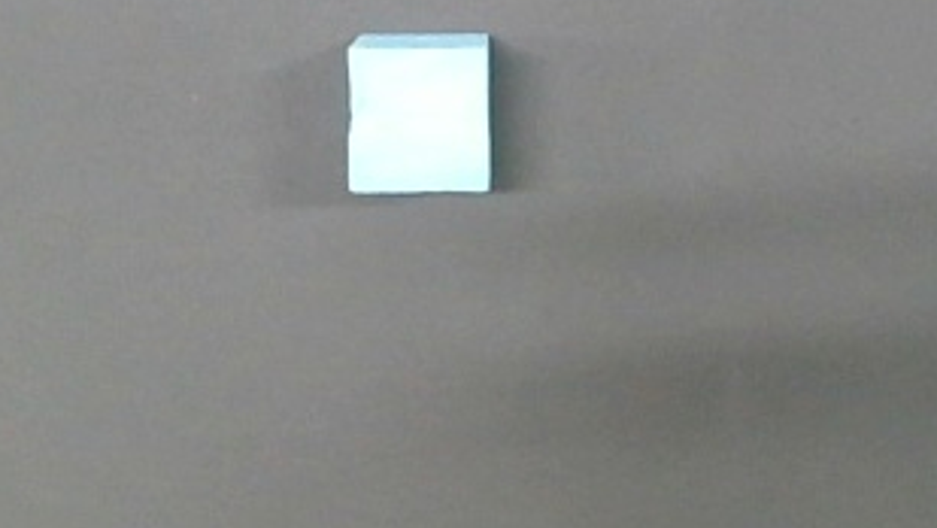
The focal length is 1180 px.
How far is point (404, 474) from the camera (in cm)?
59.6
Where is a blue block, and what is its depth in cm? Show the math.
Position in the image: (423, 113)
Opposite edges: (419, 34), (419, 192)
Apparent span = 192 - 34 = 158 px
Physical span ≈ 6.6 cm
Distance = focal length × physical span / apparent span = 1180 × 6.6 / 158 = 49.3 cm
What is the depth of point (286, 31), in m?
0.54
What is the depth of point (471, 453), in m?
0.59
